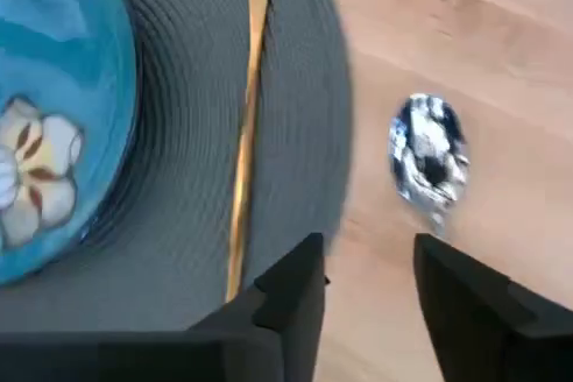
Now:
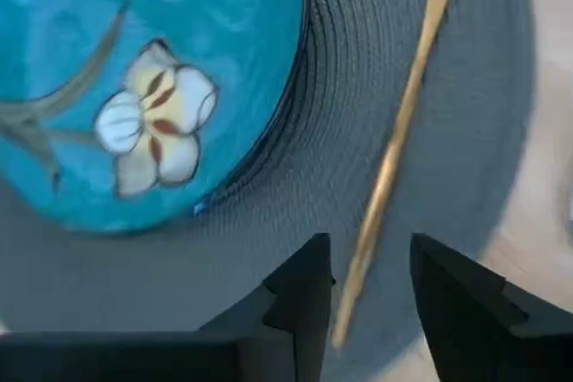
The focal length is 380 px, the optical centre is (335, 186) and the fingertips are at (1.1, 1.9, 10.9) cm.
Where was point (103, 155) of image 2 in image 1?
out of view
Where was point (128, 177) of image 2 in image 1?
[13, 229]
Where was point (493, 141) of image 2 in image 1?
[326, 128]
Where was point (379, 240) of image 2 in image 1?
[249, 236]
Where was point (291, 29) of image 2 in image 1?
[130, 67]
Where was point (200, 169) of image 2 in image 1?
[78, 207]
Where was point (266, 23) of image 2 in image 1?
[112, 62]
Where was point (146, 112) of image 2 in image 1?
[20, 164]
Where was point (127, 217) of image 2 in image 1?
[13, 266]
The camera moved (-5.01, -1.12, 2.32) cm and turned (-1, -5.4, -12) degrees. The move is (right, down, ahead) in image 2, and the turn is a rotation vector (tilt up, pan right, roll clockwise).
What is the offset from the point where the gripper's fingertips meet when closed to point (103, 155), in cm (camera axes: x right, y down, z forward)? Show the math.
Match in image 1: out of view, so can't triangulate
Depth by eye ≈ 21.6 cm
Right of the camera ≈ -13.4 cm
Down from the camera ≈ -1.8 cm
Offset = (right, down, depth) - fingertips = (-13.4, -1.8, 21.6) - (1.1, 1.9, 10.9) = (-14.5, -3.7, 10.7) cm
Would closing now pinch that exact spot? no
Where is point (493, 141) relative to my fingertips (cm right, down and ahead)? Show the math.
Match in image 1: (326, 128)
Lens distortion: small
Corrected for the turn = (326, 128) rotated by (1, 5.4, 12) degrees = (375, 124)
Parallax in x = 375 - 493 = -118 px
Pixels from centre = 375 - 335 = 40 px
Depth = (focal length * move right - pixels from centre * move ahead) / parallax = (380 * (-5.01) - 40 * 2.32) / (-118) = (-1903.8 - 92.8) / (-118) = -1996.6 / (-118) = 16.9 cm
Right of the camera = (x - centre x) * depth / focal length = (493 - 335) * 16.9 / 380 = 7.0 cm
Down from the camera = (y - centre y) * depth / focal length = (141 - 186) * 16.9 / 380 = -2.0 cm
Offset = (right, down, depth) - fingertips = (7.0, -2.0, 16.9) - (1.1, 1.9, 10.9) = (5.9, -3.9, 6.0) cm
Would closing now pinch that exact spot? no
